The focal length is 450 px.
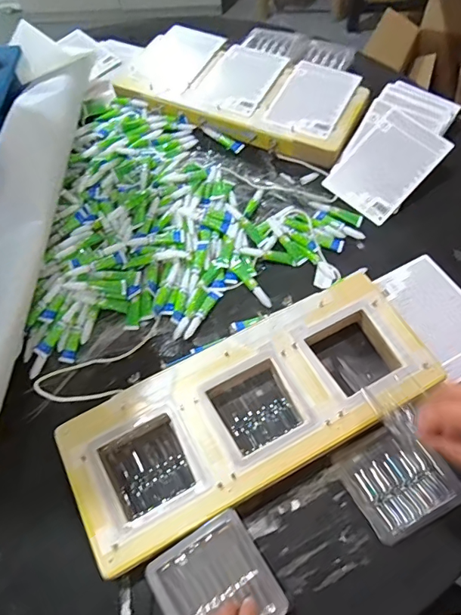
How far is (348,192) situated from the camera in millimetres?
699

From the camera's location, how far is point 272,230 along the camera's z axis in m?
0.66

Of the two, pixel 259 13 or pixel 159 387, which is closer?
pixel 159 387

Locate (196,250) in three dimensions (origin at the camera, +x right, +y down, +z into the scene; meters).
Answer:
(-0.047, -0.081, 0.634)

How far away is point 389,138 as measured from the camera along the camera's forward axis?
27.53 inches

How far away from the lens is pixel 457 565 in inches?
18.18

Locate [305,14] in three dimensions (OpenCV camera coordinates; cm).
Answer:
(40.2, -156.5, 240.0)

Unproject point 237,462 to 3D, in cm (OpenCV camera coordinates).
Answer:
(0.8, 16.7, 48.3)

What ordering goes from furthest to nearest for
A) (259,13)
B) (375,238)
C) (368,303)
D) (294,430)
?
(259,13) → (375,238) → (368,303) → (294,430)

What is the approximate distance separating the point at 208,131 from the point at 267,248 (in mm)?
264

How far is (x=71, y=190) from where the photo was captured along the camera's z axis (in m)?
0.70

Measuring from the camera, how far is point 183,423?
50.6 centimetres

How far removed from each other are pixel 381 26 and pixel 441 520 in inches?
64.30

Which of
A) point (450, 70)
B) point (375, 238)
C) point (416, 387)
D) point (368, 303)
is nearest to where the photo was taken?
point (416, 387)

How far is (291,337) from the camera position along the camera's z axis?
551 millimetres

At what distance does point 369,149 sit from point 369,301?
11.01 inches

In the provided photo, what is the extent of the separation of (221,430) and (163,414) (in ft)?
0.23

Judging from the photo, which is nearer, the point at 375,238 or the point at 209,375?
the point at 209,375

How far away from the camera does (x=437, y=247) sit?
0.65m

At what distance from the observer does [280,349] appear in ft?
1.78

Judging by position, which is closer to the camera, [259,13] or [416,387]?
[416,387]

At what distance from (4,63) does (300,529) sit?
75.2 cm

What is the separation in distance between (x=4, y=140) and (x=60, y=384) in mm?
338
